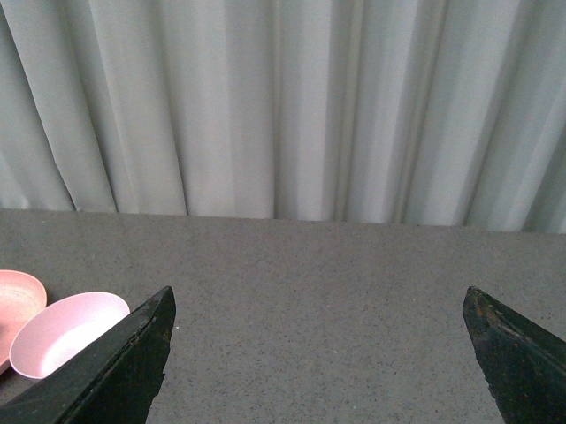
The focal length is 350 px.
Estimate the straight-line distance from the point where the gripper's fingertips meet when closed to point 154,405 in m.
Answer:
0.35

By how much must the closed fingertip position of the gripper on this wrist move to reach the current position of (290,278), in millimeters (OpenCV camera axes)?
(3, 73, 438)

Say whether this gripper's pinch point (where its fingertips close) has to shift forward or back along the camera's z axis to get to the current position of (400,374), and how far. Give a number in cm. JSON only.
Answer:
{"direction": "forward", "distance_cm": 30.1}

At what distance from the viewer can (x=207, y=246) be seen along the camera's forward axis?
0.61 m

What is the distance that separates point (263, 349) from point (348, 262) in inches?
8.39

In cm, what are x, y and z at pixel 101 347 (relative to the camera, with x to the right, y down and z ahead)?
(-3.8, 2.7, 7.3)

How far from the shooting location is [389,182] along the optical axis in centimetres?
65.5

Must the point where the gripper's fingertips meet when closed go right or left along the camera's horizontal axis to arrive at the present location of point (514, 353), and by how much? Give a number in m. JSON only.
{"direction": "right", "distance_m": 0.045}

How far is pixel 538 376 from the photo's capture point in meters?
0.07

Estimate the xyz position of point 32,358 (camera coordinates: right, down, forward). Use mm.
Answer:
(-281, 159, 390)

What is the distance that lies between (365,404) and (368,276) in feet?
0.69

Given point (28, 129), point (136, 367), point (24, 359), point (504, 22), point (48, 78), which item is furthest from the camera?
point (28, 129)

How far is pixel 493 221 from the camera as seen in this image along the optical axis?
0.69 m

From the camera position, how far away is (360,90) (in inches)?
23.95

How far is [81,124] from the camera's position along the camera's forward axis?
601mm

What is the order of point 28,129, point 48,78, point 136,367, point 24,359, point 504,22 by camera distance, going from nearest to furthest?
point 136,367 → point 24,359 → point 504,22 → point 48,78 → point 28,129

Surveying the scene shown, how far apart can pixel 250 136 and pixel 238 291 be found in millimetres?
265

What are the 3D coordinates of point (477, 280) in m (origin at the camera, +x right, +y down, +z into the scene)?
(0.299, 0.099, 0.540)

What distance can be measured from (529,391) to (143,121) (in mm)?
616

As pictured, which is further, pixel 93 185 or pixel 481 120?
pixel 93 185

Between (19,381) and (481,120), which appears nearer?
(19,381)

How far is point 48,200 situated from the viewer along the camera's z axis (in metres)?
0.70

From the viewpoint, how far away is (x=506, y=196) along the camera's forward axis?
2.163 ft

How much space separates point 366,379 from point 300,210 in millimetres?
368

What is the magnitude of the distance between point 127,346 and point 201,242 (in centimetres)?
55.9

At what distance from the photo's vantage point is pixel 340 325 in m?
0.46

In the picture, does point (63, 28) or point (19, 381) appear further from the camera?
point (63, 28)
